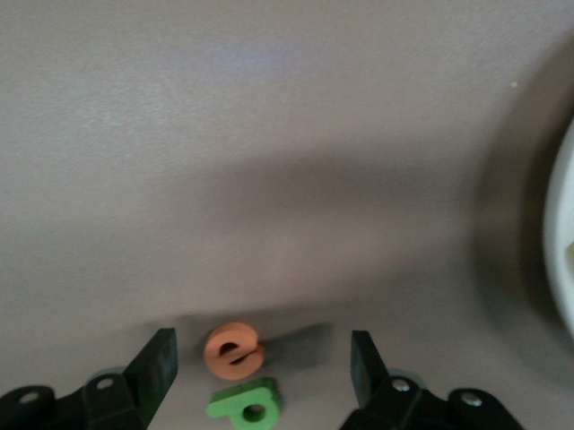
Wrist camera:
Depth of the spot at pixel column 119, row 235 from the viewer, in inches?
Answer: 6.0 in.
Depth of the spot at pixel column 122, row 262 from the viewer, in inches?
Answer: 6.1 in.
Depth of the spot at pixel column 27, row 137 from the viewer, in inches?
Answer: 5.7 in.
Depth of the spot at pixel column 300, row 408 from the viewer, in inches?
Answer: 6.8 in.
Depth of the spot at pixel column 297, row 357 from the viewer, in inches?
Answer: 6.6 in.
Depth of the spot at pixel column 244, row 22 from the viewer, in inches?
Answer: 5.5 in.
